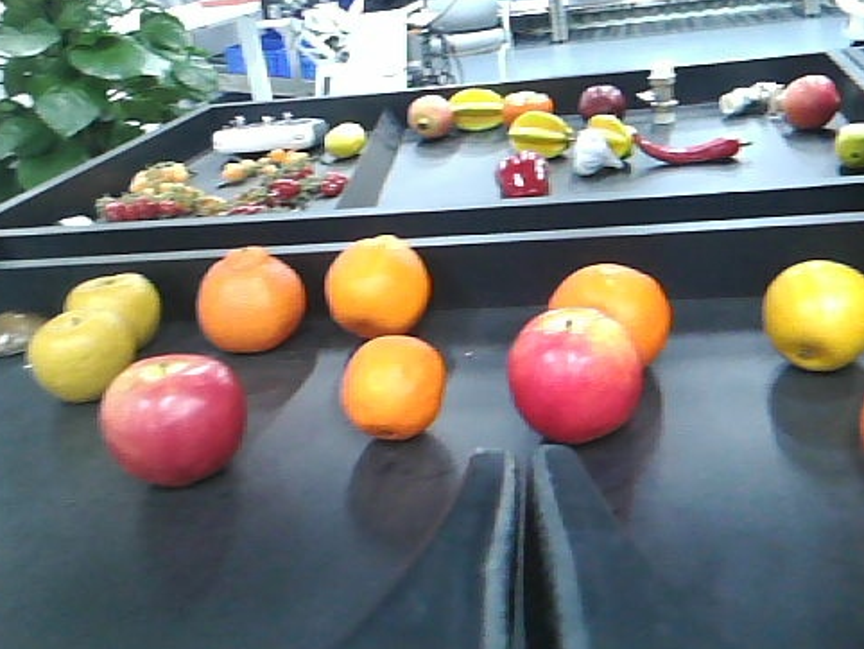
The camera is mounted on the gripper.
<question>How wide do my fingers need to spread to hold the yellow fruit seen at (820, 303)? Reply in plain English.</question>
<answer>The physical width of the yellow fruit seen at (820, 303) comes out to 0.083 m.</answer>
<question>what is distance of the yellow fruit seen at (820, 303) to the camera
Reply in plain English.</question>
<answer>The yellow fruit seen at (820, 303) has a depth from the camera of 0.652 m.</answer>
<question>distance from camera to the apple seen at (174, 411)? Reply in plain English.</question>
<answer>From where the picture was taken, the apple seen at (174, 411) is about 0.600 m away.</answer>
